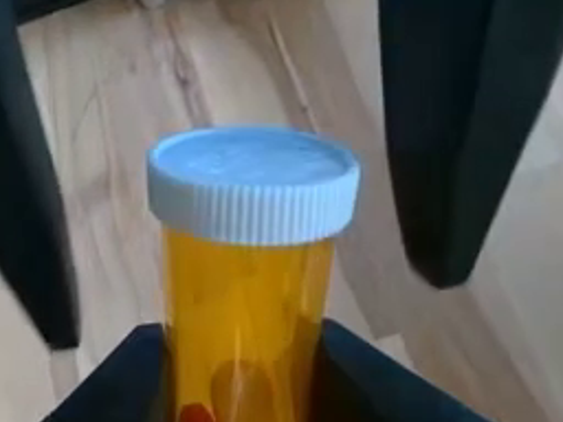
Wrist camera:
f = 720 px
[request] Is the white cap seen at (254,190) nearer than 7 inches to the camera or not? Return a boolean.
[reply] true
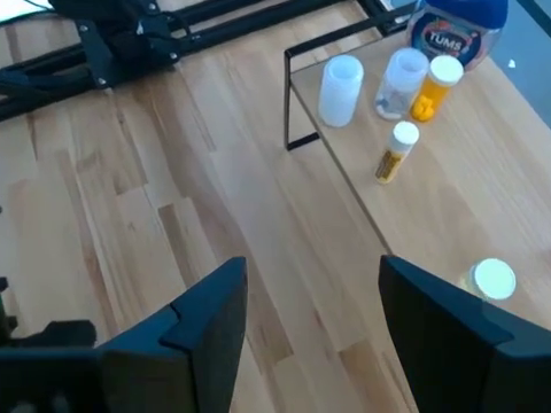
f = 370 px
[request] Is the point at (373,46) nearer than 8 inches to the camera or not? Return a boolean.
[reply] false
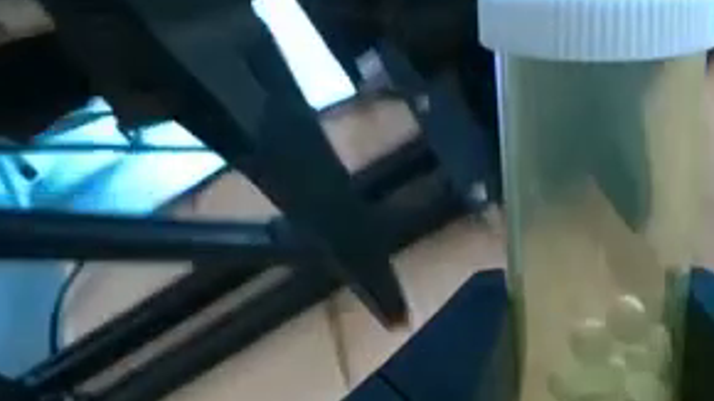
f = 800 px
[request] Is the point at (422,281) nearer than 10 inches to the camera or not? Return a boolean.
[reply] false
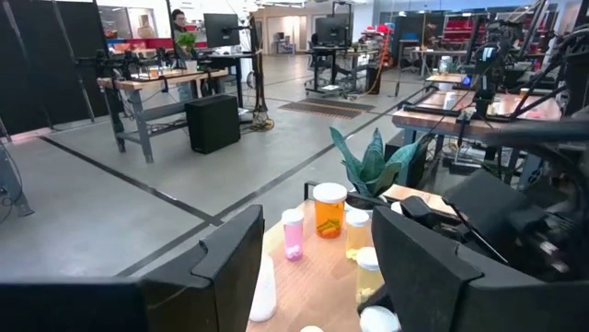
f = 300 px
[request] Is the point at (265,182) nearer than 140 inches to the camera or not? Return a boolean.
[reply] true
